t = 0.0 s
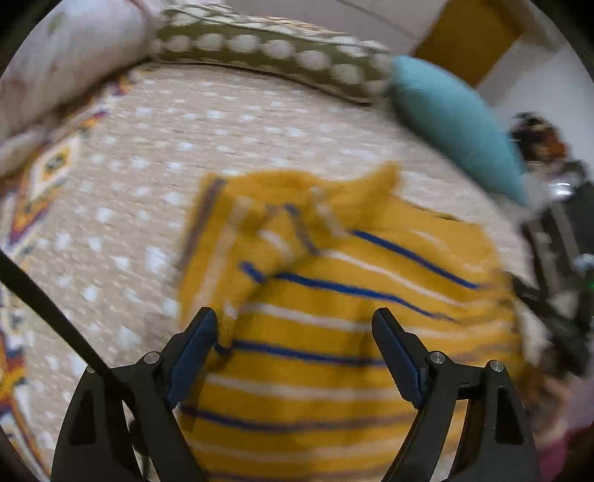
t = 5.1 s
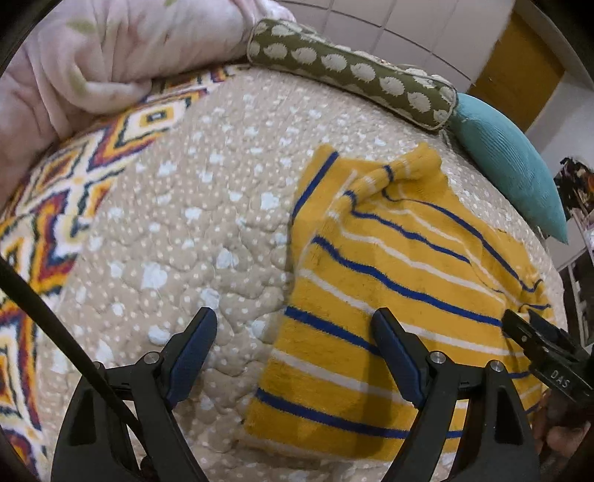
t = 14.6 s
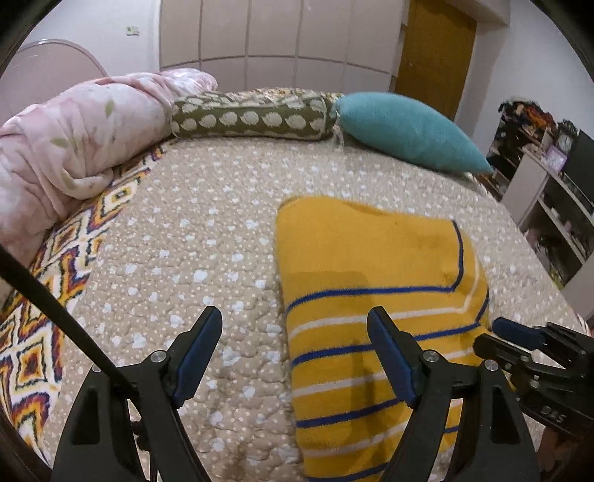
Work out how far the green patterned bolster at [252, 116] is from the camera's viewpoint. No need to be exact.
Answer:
That's 45cm.
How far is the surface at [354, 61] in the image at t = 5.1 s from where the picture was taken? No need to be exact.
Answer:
Looks like 28cm.
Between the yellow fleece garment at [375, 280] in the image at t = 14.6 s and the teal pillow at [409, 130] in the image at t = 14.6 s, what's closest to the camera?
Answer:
The yellow fleece garment, by the look of it.
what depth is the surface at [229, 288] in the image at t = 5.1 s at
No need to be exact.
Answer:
Approximately 13cm.
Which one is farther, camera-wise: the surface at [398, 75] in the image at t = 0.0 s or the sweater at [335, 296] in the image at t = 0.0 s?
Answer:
That's the surface at [398, 75] in the image at t = 0.0 s.
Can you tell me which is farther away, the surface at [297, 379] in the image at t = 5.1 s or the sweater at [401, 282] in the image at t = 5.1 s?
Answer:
That would be the sweater at [401, 282] in the image at t = 5.1 s.
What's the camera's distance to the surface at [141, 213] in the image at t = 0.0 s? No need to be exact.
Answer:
Close to 13cm.
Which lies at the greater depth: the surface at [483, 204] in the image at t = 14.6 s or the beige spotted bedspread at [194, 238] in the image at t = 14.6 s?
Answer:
The surface at [483, 204] in the image at t = 14.6 s sits farther back.
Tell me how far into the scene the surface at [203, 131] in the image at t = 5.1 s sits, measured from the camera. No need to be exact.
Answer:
It's about 20cm away.
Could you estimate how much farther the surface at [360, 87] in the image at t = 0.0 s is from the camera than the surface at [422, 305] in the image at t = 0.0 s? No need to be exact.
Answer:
About 12cm.
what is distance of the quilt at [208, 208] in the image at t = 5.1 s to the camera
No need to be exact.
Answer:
Around 15cm.
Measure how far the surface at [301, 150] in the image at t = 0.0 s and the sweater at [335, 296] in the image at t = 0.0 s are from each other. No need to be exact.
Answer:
I get 15cm.
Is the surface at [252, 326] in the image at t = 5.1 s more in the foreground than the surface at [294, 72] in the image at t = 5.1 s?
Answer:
yes
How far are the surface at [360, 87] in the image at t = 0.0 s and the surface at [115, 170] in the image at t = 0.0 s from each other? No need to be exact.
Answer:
Close to 33cm.
